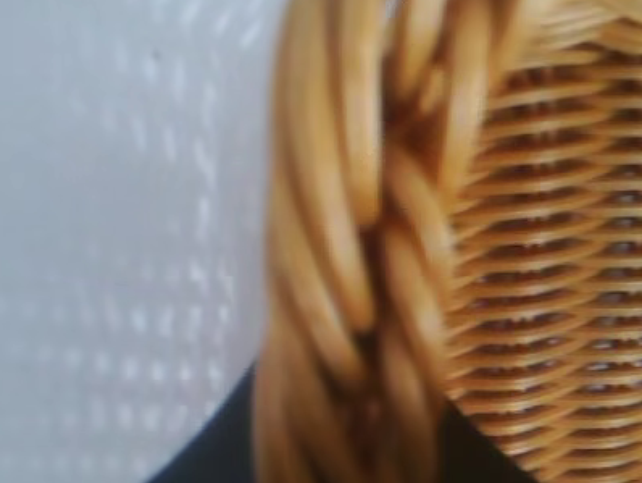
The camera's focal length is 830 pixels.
What depth would a depth sensor at the camera report for the point at [181, 47]? Give it in centimeters. Answer: That's 13.9 centimeters.
Kindly provide the distance between the point at [62, 178] and the point at [16, 356]. Give it in centimeters. Answer: Just about 3.3 centimeters.
I want to know how far the point at [544, 436] is from the camera. Give it in centimeters. Answer: 16.9 centimeters from the camera.
What depth does the camera see the point at [97, 466] at? Give it in centimeters. Answer: It's about 16.0 centimeters away.
